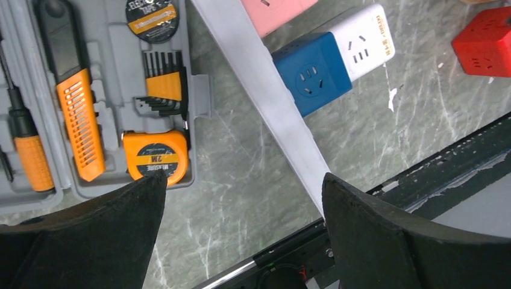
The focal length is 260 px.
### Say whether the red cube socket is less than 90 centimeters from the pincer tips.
Yes

